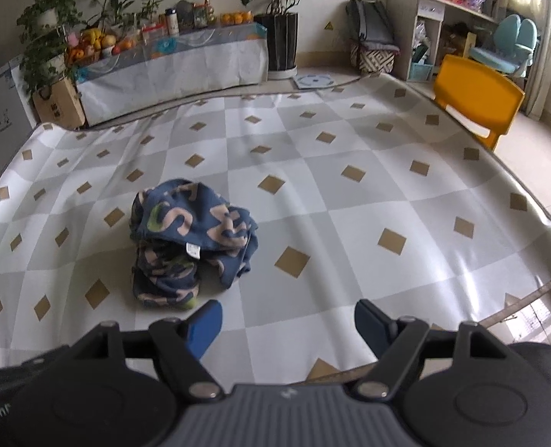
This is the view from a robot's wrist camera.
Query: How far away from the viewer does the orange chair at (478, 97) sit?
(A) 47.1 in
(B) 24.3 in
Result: (B)
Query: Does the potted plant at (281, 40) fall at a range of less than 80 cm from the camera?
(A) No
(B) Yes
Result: (A)
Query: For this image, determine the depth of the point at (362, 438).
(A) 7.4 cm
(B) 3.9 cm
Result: (B)
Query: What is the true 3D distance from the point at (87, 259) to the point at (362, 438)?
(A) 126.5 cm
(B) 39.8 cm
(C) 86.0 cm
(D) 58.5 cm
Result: (D)
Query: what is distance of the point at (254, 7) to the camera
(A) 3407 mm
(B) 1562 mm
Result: (B)
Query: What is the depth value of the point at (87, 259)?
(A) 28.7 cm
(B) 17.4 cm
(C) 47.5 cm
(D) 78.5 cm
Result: (C)
